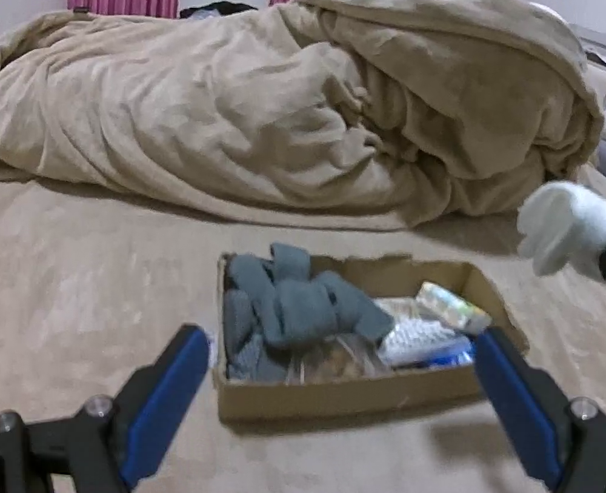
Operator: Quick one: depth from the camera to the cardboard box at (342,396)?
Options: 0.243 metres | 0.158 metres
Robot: 0.243 metres
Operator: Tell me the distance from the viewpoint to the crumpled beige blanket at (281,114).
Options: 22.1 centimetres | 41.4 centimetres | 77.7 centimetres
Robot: 41.4 centimetres
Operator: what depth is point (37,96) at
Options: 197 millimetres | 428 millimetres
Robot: 428 millimetres
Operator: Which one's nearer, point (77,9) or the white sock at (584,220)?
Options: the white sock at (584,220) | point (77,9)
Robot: the white sock at (584,220)
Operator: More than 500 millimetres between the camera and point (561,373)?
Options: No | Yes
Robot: No
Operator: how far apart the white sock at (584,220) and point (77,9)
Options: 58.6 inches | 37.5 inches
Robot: 37.5 inches
